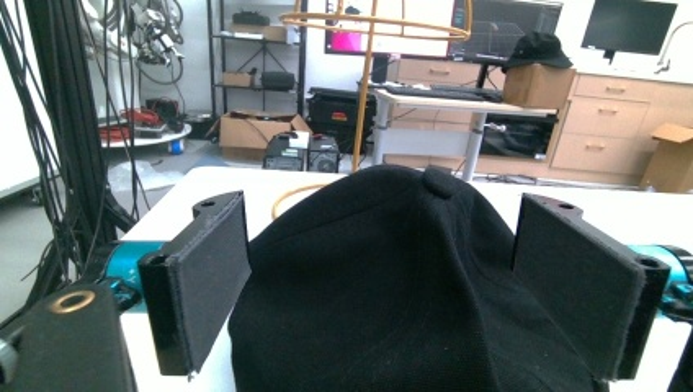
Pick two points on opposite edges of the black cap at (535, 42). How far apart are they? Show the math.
Actual span ≈ 13.4 cm
Endpoints: (535, 31), (536, 62)
Span in pixels = sqrt((536 - 535)^2 + (62 - 31)^2) = 31 px
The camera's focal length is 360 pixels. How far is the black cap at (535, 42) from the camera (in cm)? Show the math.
Depth = focal length * actual span / span in pixels = 360 * 13.4 / 31 = 155.6 cm
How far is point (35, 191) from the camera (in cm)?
168.0
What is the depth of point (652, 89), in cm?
256.6
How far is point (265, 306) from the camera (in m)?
0.167
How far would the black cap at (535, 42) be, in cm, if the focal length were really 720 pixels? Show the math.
Depth = focal length * actual span / span in pixels = 720 * 13.4 / 31 = 311.2 cm
